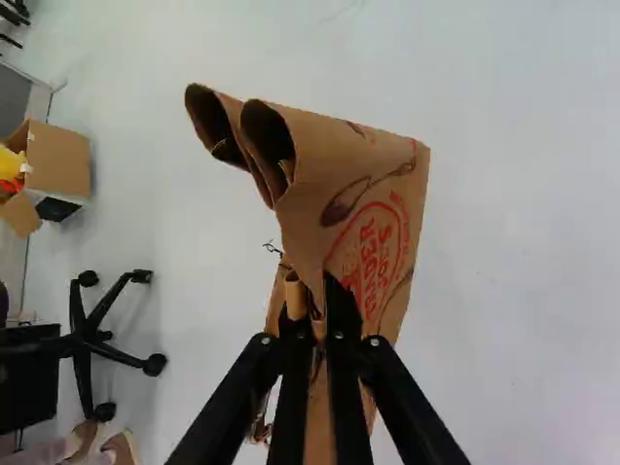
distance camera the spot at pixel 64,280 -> 52.4 in
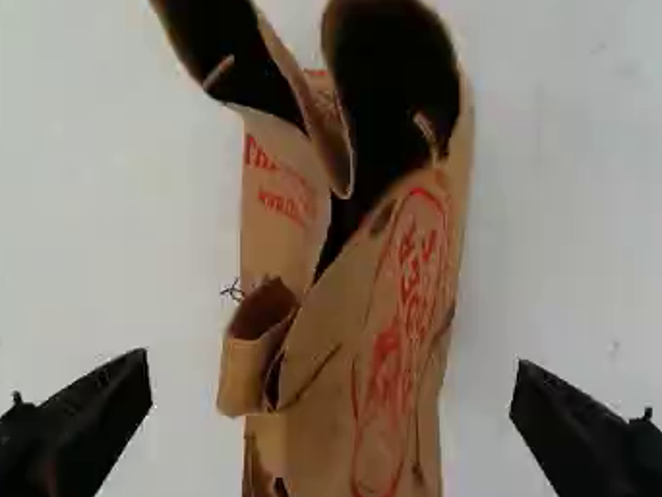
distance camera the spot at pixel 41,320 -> 18.6 in
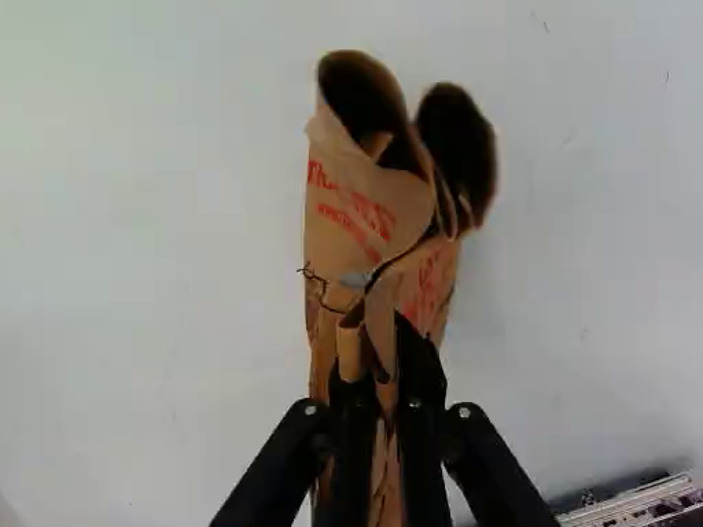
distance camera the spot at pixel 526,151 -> 16.4 in
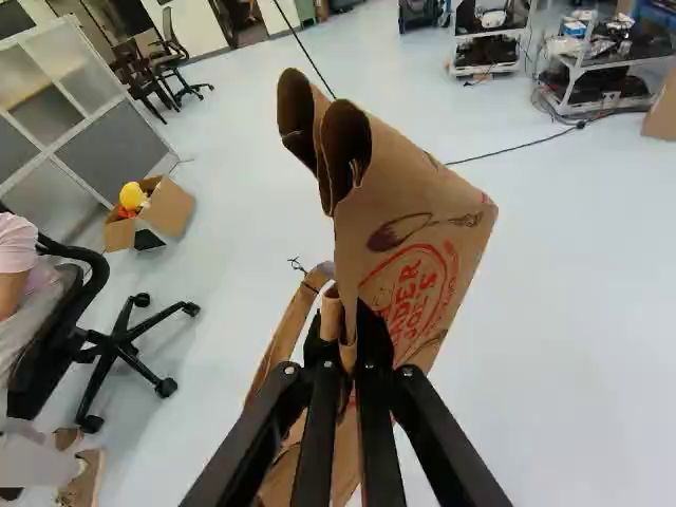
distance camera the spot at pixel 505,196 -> 52.9 in
